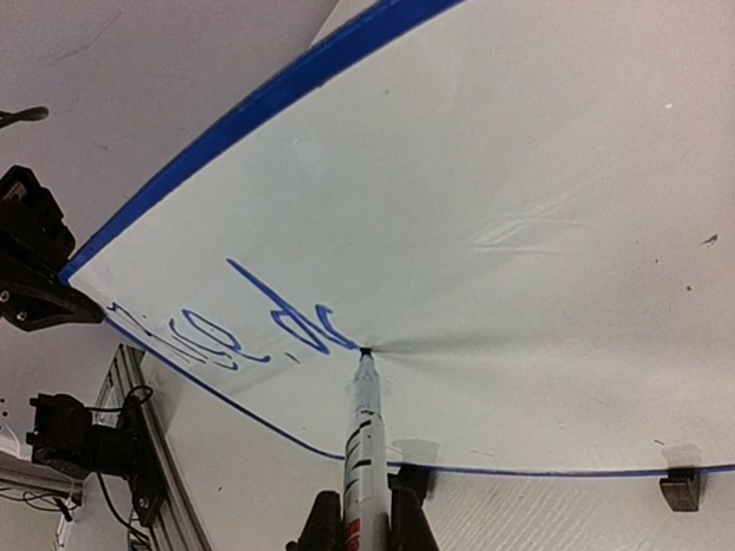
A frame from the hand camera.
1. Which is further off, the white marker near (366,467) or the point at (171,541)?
The point at (171,541).
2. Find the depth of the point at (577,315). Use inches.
4 in.
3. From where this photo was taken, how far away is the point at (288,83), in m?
0.08 m.
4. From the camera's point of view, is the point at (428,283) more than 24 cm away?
Nope.
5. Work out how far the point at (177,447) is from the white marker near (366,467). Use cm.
49 cm.
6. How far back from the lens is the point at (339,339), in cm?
15 cm.
